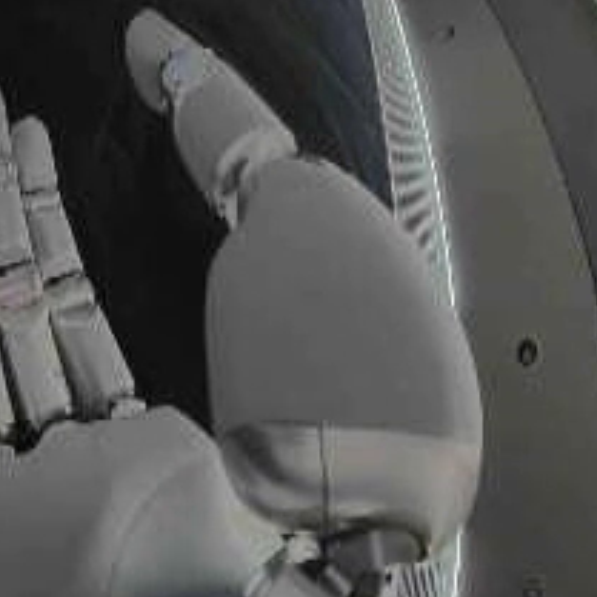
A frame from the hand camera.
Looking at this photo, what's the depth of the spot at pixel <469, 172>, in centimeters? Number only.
253.7

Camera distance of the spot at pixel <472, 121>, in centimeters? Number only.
255.6

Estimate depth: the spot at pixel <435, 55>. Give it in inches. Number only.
110.6

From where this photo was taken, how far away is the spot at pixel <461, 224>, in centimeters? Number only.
253.7

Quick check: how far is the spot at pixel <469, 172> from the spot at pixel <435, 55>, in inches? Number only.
33.8

